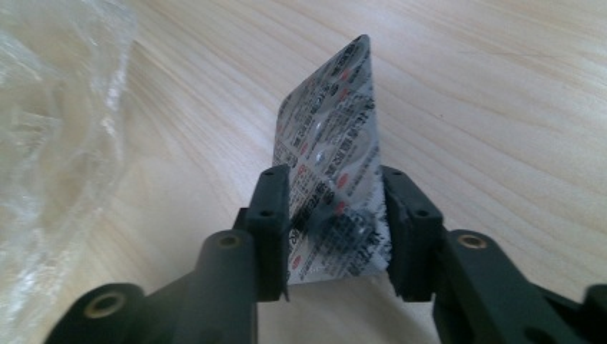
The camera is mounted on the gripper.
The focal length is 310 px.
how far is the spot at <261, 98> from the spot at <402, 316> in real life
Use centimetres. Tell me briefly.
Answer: The distance separating the spot at <402, 316> and the spot at <261, 98> is roughly 11.9 centimetres.
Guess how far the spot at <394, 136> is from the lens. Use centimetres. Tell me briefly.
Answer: The distance between the lens and the spot at <394, 136> is 14.3 centimetres.
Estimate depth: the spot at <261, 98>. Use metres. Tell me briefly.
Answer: The z-distance from the camera to the spot at <261, 98> is 0.163 metres.
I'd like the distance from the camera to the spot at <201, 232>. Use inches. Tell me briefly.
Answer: Along the camera's viewing axis, the spot at <201, 232> is 5.2 inches out.
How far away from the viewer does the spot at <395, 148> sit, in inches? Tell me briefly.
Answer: The spot at <395, 148> appears at a camera distance of 5.5 inches.
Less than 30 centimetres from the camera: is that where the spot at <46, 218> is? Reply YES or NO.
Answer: YES
